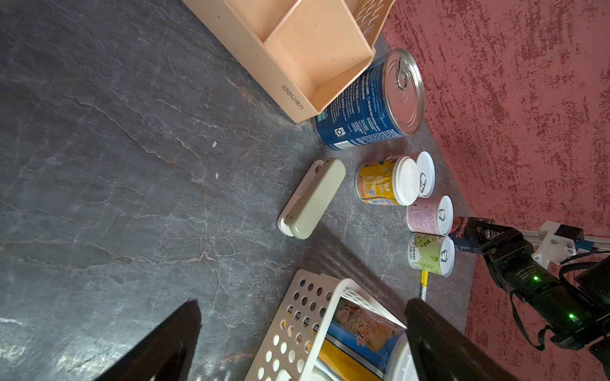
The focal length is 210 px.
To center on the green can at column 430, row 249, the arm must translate right.
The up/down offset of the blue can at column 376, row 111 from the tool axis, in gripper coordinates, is 5.5 centimetres up.
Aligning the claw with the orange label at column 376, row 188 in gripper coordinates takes 10.9 centimetres to the right and 5.5 centimetres down.
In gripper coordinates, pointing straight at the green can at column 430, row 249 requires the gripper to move down.
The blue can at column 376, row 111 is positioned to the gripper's right.
